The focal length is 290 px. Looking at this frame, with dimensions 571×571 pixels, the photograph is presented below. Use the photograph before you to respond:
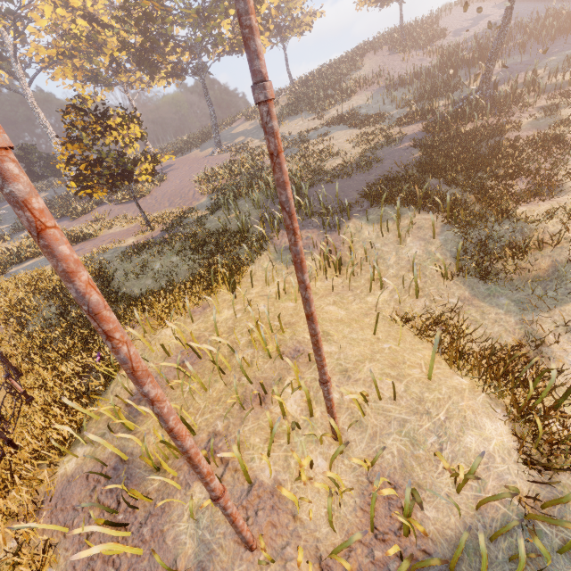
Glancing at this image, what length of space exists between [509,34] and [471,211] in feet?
85.3

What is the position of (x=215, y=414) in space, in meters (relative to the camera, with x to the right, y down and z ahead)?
(-1.50, 2.76, 6.12)

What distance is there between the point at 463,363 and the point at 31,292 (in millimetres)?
17385

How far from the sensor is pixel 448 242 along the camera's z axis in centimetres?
966

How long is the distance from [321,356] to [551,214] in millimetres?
8742

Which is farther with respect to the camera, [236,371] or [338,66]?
[338,66]

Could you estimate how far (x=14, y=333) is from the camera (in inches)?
457

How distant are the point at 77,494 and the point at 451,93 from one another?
27945 millimetres

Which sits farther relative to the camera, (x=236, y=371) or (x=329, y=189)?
(x=329, y=189)

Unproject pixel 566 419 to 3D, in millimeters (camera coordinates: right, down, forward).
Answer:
(4556, 2173, 4621)

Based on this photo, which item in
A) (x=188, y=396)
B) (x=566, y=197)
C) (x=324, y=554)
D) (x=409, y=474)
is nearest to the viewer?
(x=324, y=554)

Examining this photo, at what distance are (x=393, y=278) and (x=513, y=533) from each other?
681cm

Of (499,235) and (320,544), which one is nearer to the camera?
(320,544)

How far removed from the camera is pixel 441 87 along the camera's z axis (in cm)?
2022

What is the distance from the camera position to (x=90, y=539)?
4.97m

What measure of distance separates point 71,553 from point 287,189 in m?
7.02

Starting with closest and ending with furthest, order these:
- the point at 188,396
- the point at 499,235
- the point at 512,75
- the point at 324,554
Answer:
the point at 324,554 → the point at 188,396 → the point at 499,235 → the point at 512,75

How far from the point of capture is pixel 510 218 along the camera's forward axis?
876cm

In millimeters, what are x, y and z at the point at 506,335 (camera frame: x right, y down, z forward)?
(5393, 1209, 6973)

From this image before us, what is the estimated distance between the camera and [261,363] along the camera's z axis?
688cm

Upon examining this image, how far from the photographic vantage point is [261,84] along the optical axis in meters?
2.59

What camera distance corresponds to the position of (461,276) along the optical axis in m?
8.66

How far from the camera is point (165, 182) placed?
1096 inches
